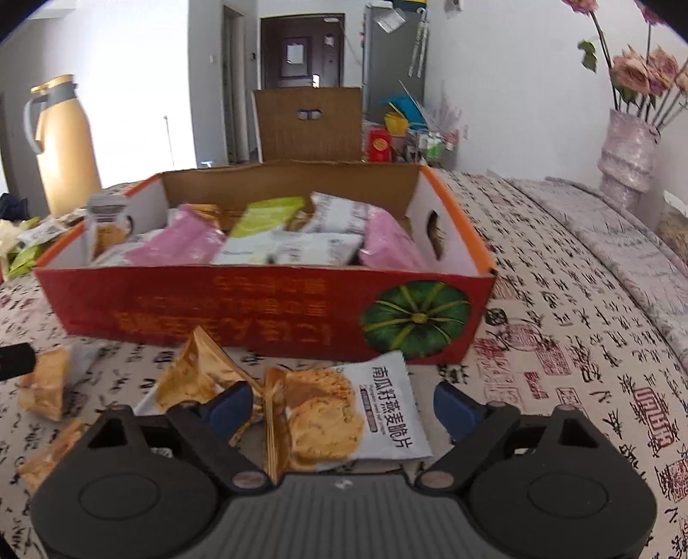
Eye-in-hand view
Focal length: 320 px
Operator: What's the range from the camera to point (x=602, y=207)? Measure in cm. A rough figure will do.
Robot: 45 centimeters.
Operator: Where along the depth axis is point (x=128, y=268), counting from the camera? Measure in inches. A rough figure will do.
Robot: 6 inches.
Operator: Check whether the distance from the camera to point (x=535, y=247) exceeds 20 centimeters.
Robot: Yes.
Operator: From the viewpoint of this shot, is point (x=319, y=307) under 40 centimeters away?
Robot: Yes.
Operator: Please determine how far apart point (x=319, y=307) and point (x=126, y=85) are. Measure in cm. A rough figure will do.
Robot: 314 centimeters.
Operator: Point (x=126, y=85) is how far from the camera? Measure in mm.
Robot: 1747 millimeters.
